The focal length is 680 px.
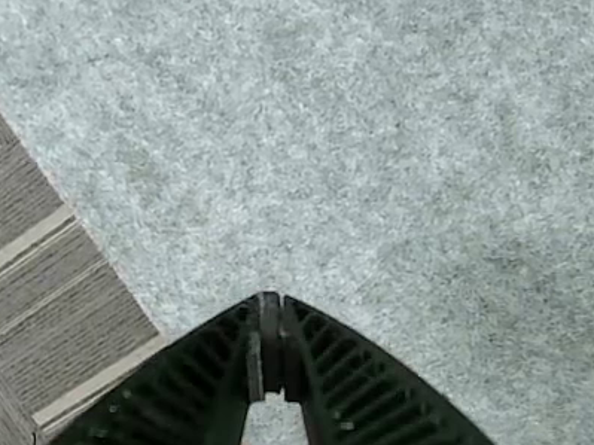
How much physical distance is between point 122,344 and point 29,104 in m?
0.78

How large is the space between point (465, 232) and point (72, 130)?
0.12m

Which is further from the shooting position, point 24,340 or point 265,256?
point 24,340

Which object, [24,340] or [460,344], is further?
[24,340]

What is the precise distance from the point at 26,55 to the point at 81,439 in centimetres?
15.2

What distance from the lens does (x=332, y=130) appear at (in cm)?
20.0

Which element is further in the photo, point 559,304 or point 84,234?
point 84,234

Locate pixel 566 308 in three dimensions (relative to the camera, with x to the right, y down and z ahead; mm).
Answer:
(79, 25, 199)

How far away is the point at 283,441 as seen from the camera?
0.736ft

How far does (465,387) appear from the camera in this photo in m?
0.21

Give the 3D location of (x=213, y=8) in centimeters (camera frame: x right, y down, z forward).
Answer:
(-2.4, -6.3, 19.8)

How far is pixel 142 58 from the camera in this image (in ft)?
0.67

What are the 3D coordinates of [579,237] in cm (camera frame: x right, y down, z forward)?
(8.1, 0.4, 19.4)

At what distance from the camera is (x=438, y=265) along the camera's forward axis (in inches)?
7.99

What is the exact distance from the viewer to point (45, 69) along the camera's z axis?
21.0 centimetres

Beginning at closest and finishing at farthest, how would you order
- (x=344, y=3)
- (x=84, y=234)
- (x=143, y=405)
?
(x=143, y=405) < (x=344, y=3) < (x=84, y=234)

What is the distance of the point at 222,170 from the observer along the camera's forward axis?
0.21m

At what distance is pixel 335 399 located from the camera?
10.2 cm

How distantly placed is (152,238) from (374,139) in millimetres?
77

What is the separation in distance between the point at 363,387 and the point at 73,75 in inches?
5.89

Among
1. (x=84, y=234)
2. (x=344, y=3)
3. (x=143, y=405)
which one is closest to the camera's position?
(x=143, y=405)

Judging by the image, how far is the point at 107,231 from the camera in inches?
8.61
